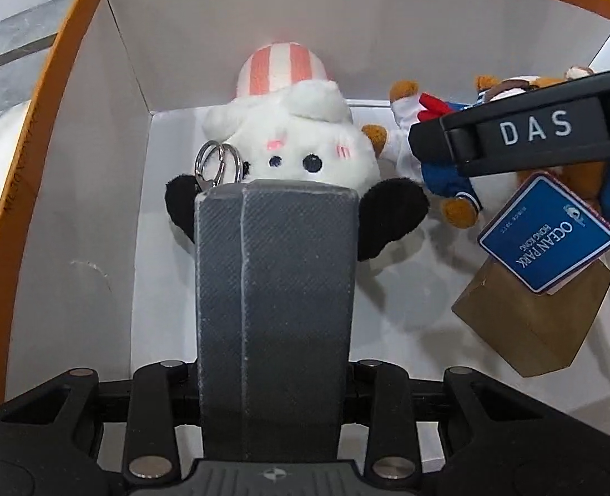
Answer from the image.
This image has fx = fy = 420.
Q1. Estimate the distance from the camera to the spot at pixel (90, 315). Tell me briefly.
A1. Approximately 5.5 in.

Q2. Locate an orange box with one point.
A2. (11, 187)

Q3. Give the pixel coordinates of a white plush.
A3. (300, 143)

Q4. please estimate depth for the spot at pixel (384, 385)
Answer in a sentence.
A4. That's 3.5 in.

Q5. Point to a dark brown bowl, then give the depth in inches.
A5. I can't see the dark brown bowl here.

